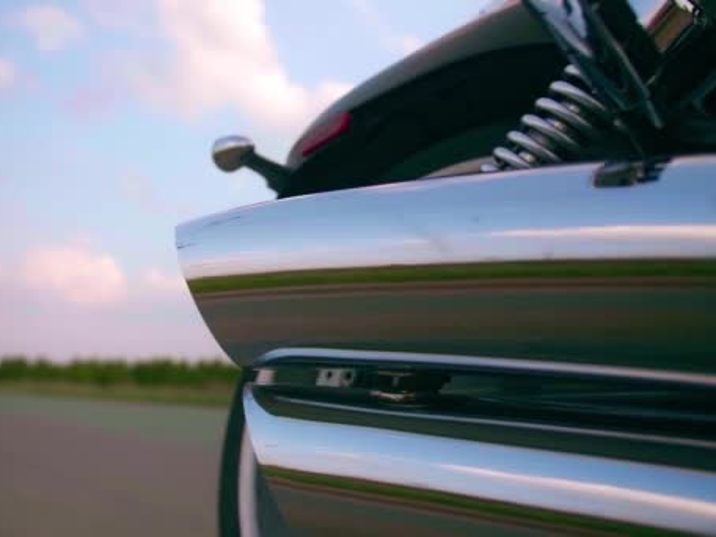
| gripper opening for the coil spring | 2 inches |
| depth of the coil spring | 44 inches |
